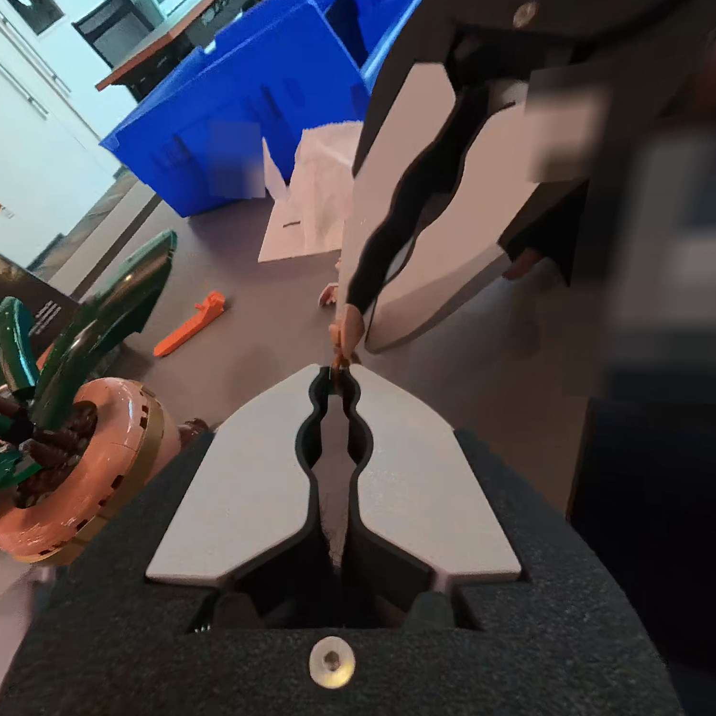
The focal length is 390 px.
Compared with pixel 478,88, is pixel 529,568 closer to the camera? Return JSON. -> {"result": true}
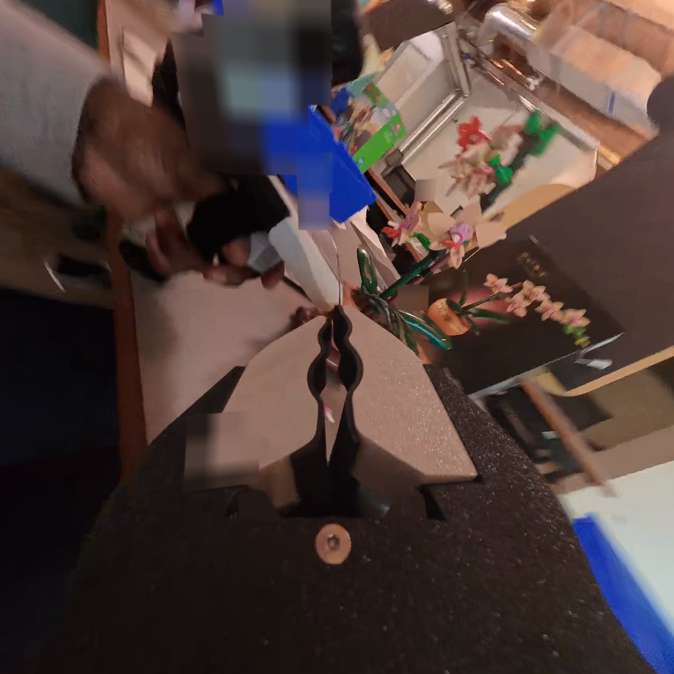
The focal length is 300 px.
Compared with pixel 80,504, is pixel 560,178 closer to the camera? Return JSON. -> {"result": false}
